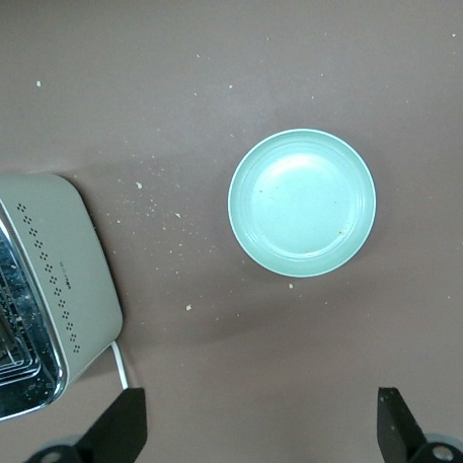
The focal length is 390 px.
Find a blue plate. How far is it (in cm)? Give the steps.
Location: (301, 195)
Endpoints: (301, 129), (301, 277)
Size in the image = 277 − 129 = 148 px
Physical size ≈ 19.9 cm
Depth = focal length × physical size / size in the image = 390 × 19.9 / 148 = 52.4 cm
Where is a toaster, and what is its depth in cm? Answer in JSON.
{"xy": [40, 308], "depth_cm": 38.0}
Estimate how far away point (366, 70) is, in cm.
52.0
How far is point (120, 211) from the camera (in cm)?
53.8
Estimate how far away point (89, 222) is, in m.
0.518
